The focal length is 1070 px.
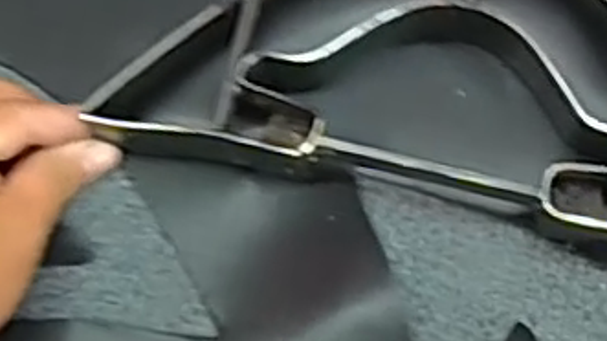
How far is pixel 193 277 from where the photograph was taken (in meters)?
0.43

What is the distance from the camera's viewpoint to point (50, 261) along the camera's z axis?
42.8cm

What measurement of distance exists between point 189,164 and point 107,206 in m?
0.04

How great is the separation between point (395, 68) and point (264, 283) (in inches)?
4.16

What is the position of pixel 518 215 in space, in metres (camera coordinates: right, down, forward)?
(0.086, 0.018, 0.428)

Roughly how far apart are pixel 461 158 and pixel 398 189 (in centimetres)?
2.9

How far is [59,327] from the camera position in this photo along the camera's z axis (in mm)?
425

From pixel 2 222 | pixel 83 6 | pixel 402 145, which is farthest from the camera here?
pixel 83 6

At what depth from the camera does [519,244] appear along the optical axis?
425 millimetres

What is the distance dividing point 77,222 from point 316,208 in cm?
9.7

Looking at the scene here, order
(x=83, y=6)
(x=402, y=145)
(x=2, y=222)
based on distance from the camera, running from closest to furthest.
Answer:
(x=2, y=222) → (x=402, y=145) → (x=83, y=6)

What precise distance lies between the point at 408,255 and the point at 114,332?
0.12 metres

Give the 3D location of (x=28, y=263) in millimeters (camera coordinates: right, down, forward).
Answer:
(-102, 34, 406)

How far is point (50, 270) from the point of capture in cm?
42.8

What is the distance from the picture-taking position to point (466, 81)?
0.45m

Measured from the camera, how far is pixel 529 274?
0.42 metres

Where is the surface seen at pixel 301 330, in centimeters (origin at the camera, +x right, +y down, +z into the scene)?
(-0.1, 6.1, 41.2)

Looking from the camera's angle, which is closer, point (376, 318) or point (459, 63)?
point (376, 318)

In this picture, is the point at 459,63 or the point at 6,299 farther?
the point at 459,63

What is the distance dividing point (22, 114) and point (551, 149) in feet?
0.69

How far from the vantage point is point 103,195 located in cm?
44.2

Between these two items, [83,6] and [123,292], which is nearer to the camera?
[123,292]

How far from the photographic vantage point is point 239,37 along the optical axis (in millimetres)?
430
